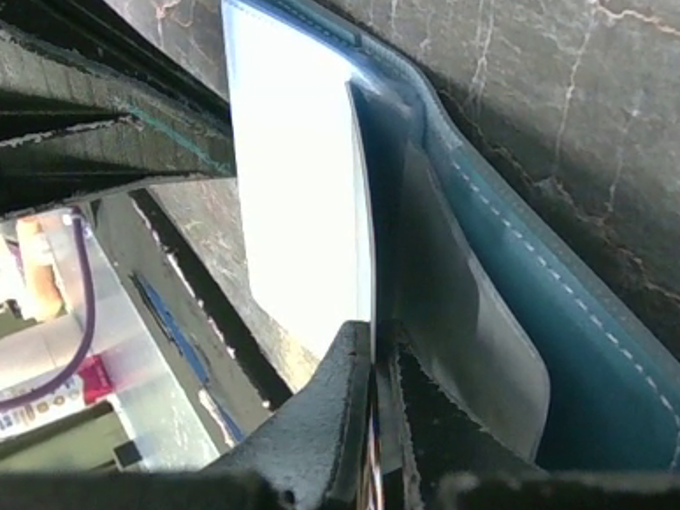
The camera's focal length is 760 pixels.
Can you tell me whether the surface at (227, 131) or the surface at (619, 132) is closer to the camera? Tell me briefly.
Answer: The surface at (619, 132), I think.
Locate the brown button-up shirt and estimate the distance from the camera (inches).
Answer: I'd need a view that shows the brown button-up shirt, and this one doesn't.
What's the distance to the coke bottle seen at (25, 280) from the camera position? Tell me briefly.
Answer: No coke bottle in view, so I can't say.
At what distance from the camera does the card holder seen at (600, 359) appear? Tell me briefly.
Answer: I'd say 4.5 inches.
